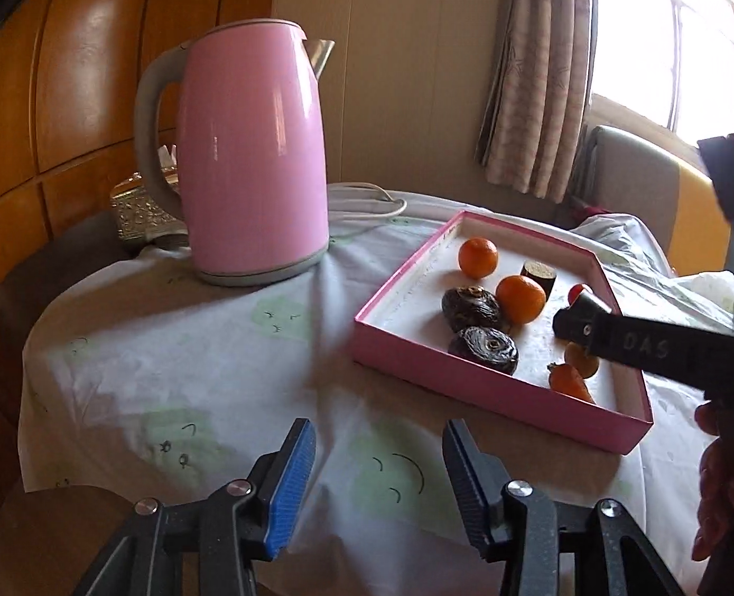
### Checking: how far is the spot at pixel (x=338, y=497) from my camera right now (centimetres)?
It's about 12.3 cm away.

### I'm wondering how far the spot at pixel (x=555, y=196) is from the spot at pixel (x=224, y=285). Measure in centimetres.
Just about 116.1 cm.

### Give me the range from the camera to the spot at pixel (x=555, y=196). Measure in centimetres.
I'd estimate 101.5 cm.

